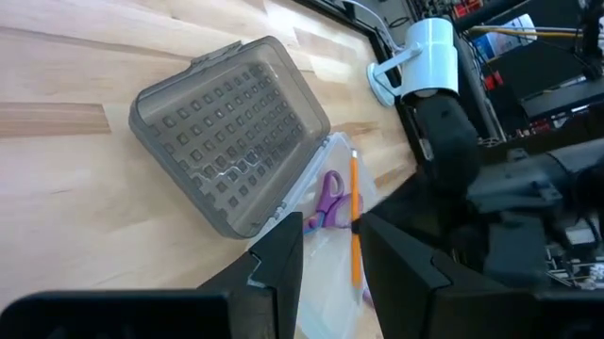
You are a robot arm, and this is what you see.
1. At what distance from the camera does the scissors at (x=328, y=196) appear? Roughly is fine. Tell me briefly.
It's about 14 inches away.
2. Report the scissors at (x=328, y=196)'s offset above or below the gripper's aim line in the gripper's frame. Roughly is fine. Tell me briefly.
Shift 4 inches down.
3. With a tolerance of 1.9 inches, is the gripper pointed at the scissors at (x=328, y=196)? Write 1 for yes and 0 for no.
0
